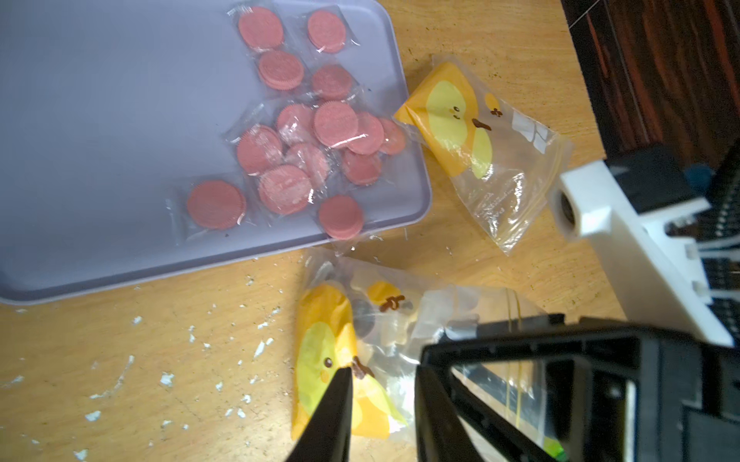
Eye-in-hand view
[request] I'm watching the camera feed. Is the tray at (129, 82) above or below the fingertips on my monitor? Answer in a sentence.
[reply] In the camera image, the tray at (129, 82) is above the fingertips.
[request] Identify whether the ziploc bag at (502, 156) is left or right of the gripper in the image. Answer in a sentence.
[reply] With respect to the fingers, the ziploc bag at (502, 156) is located on the right.
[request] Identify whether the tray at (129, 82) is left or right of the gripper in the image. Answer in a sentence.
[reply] With respect to the fingers, the tray at (129, 82) is located on the left.
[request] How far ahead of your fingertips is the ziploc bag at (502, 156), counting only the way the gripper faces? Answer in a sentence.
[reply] The ziploc bag at (502, 156) lies ahead of the gripper tips, along the gripper axis, by 9 in.
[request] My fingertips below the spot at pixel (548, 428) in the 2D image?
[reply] No.
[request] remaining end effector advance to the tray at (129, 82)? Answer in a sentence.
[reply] Depth-wise, along the approach, the tray at (129, 82) lies in front of the fingers by 8 in.
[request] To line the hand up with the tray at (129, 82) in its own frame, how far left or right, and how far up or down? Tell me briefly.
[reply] Move the gripper 9 in left and 4 in up.
